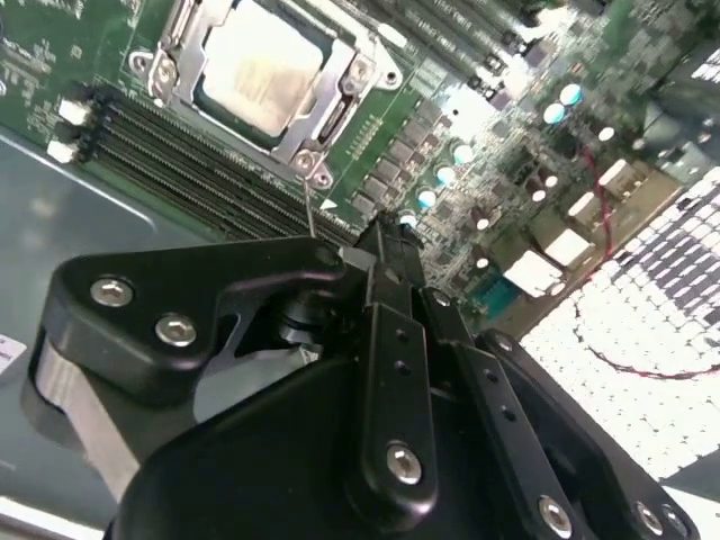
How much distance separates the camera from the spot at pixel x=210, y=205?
Roughly 224 millimeters
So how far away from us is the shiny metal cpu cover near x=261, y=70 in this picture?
Roughly 185 millimeters
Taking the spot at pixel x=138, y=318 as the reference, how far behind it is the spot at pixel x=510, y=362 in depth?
Roughly 40 millimeters
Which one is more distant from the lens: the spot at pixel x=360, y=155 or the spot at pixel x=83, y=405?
The spot at pixel x=360, y=155
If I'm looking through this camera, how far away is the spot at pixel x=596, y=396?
Roughly 162 millimeters
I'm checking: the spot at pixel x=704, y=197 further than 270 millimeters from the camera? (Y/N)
N
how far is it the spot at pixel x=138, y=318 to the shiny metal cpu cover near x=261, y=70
Roughly 148 millimeters
